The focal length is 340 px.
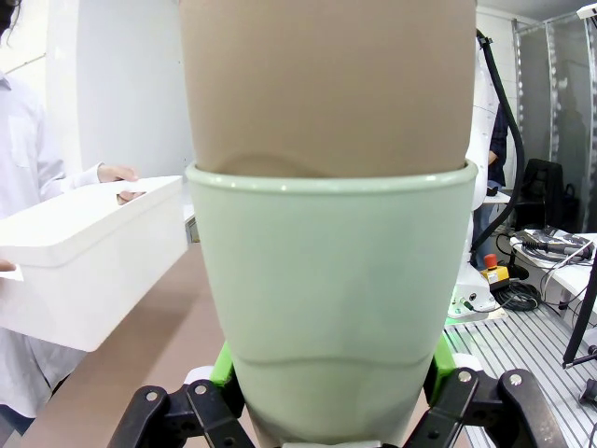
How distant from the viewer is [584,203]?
225.1cm

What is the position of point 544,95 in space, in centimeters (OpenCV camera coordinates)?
(267.4, -147.9, 279.6)

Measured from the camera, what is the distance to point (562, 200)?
2.327 metres

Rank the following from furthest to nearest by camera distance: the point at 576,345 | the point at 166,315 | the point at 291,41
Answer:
the point at 166,315, the point at 576,345, the point at 291,41

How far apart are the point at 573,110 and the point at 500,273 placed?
2.810 m

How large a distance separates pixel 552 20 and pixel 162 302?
4221mm

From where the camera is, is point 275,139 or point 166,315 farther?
point 166,315

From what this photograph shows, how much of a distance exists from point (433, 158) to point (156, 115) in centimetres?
305.6

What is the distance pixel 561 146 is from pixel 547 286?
276.9cm

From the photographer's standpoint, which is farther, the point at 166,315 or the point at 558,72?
the point at 558,72

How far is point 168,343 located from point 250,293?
1.852ft

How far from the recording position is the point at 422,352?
0.083 m

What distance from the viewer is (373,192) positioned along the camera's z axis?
0.195ft

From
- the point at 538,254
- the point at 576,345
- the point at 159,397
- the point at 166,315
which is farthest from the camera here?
the point at 538,254

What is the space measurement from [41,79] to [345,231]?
2.374m

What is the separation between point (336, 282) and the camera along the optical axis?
2.64 inches

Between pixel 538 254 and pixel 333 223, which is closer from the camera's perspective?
pixel 333 223

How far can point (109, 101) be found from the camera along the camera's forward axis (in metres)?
1.940

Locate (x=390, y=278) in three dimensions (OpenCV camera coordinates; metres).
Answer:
(0.019, 0.010, 0.067)

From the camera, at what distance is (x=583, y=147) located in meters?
2.247

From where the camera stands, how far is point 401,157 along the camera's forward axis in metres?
0.060

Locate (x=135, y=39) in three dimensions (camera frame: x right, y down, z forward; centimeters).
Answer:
(-130.4, -152.4, 217.4)

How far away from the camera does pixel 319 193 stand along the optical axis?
0.196 feet
